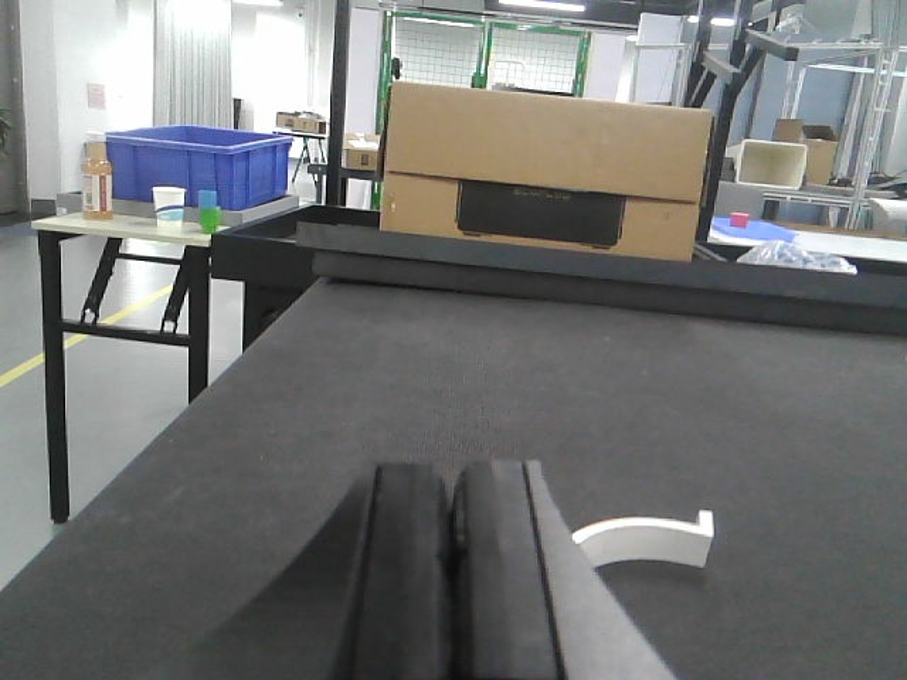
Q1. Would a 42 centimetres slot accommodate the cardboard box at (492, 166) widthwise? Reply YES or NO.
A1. YES.

